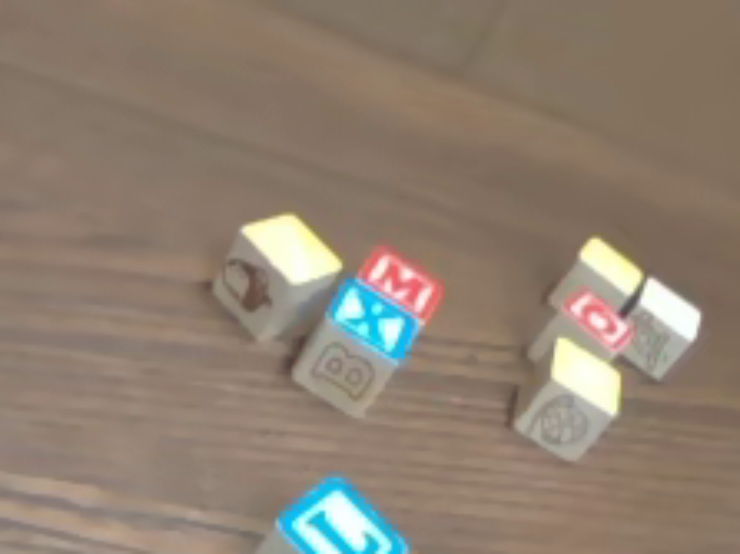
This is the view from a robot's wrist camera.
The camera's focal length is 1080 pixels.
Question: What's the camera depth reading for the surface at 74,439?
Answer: 318 mm

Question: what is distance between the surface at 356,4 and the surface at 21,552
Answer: 432 mm

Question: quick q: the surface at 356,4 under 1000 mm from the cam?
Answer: yes

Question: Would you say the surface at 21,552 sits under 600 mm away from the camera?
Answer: yes

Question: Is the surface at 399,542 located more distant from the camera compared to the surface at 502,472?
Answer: no

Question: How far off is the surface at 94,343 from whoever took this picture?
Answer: 350 mm

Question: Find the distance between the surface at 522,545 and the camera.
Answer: 381 mm

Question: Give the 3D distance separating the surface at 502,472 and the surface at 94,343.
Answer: 155 mm

